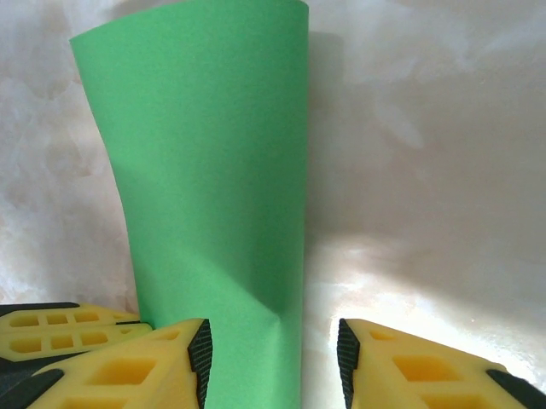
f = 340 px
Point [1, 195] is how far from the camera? 0.210 m or so.
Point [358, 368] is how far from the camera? 0.075 m or so.
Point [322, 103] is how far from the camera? 0.109 m or so.
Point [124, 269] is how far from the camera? 0.169 m or so.
